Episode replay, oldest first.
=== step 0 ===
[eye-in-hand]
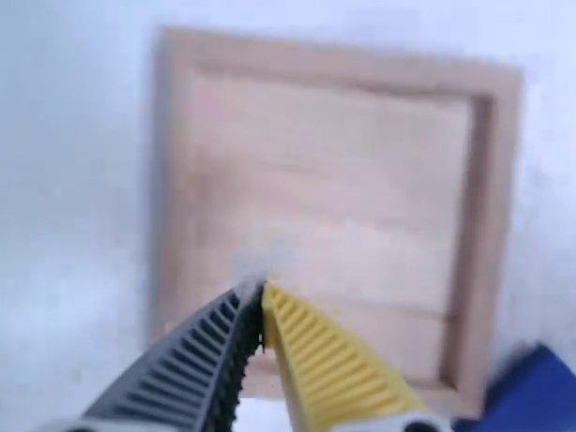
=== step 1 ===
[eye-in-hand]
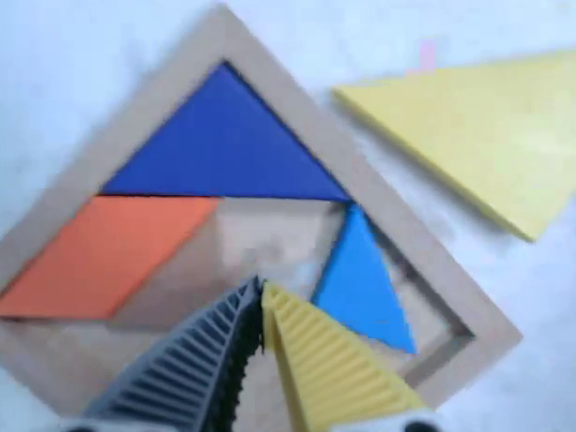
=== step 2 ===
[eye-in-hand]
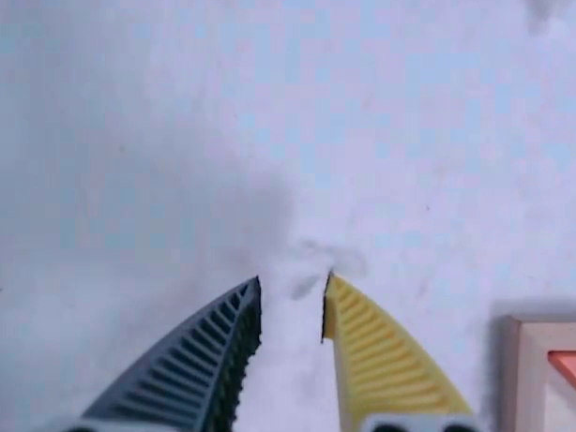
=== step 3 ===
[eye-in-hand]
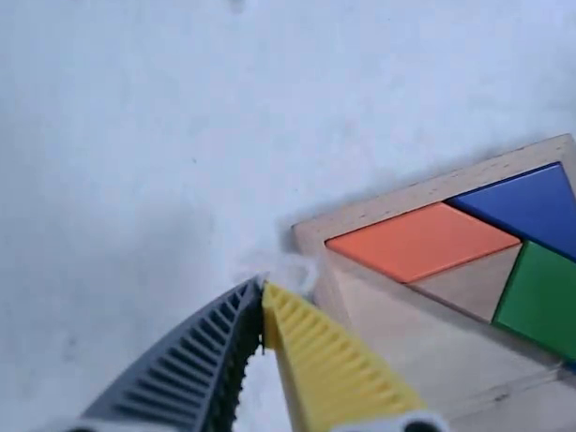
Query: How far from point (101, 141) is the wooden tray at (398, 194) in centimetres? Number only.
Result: 12.2
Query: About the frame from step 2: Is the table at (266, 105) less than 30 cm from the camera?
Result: yes
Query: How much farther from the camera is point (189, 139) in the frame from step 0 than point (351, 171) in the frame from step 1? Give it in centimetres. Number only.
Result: 3.6
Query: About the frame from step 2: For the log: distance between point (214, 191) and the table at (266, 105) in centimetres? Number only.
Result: 3.4
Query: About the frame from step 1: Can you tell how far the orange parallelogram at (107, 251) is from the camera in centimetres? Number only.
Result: 11.8
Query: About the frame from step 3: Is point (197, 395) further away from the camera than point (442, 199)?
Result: no
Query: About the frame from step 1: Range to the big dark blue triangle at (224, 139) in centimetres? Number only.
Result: 11.1
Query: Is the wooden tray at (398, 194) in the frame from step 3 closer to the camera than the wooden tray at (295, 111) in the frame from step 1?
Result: no
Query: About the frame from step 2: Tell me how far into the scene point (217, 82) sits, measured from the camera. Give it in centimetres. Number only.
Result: 14.1
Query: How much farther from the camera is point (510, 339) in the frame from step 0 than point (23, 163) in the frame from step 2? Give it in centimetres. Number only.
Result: 2.3
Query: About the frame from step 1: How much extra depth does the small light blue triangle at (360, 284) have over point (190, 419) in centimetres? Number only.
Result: 4.0
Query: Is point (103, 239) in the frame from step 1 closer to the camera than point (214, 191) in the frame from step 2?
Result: yes
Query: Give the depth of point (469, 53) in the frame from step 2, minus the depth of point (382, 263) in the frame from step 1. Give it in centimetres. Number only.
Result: 2.4
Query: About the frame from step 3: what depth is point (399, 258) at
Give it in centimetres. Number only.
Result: 16.2
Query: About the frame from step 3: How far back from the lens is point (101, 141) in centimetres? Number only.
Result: 17.4
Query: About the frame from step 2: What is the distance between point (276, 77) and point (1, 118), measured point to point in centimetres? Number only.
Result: 9.2
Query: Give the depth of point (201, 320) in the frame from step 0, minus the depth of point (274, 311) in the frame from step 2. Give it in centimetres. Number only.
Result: -3.9
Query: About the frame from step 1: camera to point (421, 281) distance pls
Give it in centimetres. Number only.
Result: 12.8
